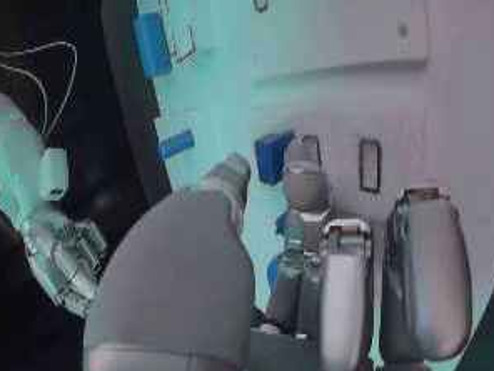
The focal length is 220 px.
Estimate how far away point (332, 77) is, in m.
0.11
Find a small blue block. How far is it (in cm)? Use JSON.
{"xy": [149, 29], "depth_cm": 21.1}
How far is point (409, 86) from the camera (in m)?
0.08
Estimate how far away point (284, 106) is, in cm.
14.2
